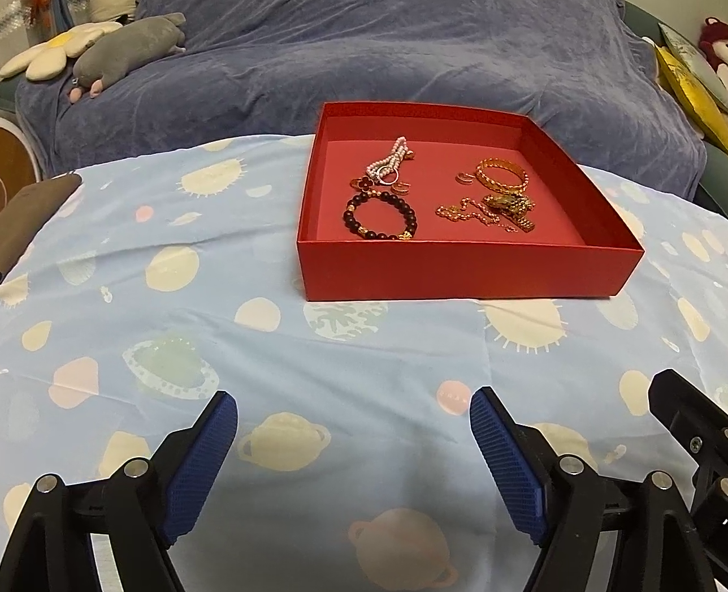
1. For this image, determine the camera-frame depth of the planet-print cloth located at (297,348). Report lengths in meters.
Close to 0.198 meters.
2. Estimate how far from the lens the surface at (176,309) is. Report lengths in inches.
Looks like 8.4 inches.
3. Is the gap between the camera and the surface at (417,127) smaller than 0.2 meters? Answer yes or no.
no
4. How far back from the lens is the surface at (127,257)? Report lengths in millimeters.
Its depth is about 243 millimeters.
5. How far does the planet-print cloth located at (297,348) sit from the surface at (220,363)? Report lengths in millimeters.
Somewhere around 47 millimeters.
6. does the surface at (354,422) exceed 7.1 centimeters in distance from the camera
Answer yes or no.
yes
